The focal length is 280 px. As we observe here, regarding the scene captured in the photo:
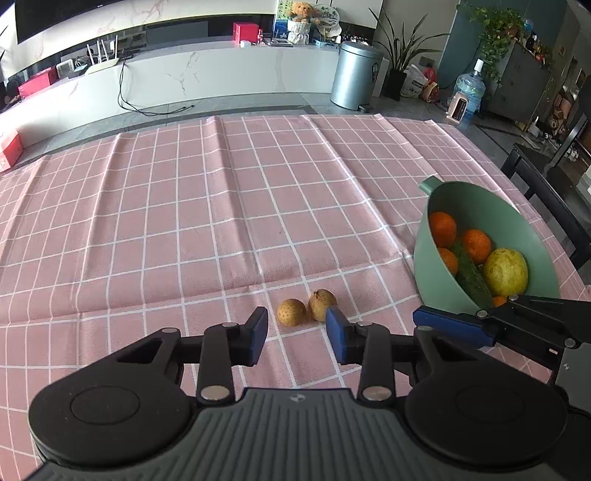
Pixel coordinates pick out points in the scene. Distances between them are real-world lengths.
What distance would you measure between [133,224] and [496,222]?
0.45 metres

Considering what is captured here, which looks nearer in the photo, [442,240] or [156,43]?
[442,240]

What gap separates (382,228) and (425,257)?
9.9 centimetres

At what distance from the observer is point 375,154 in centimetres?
42.8

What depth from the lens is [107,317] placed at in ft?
0.69

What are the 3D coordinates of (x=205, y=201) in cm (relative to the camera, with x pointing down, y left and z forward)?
(-5.5, 10.8, 31.3)

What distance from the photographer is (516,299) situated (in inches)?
5.18

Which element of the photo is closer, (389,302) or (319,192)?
(389,302)

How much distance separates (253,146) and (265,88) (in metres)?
1.32

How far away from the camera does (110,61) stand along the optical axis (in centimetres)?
100.5

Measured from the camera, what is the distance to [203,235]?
0.922 ft

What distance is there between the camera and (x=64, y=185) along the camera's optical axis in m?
0.30

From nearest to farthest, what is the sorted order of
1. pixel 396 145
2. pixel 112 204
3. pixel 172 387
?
pixel 172 387, pixel 112 204, pixel 396 145

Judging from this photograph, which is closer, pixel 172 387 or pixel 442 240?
pixel 172 387

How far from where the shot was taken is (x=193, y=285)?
0.24 meters

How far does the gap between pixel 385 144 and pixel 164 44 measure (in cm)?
160.3

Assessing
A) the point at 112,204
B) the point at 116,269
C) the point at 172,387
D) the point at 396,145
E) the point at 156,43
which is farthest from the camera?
the point at 156,43

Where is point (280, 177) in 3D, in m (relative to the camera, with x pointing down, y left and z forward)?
(-0.093, 0.021, 0.357)

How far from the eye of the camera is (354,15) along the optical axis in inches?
53.45

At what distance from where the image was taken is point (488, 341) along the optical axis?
0.12m

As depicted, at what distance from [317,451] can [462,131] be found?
2.27m

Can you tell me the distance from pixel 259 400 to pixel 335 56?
1.81 meters

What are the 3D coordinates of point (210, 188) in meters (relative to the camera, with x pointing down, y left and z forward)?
(-0.073, 0.107, 0.327)
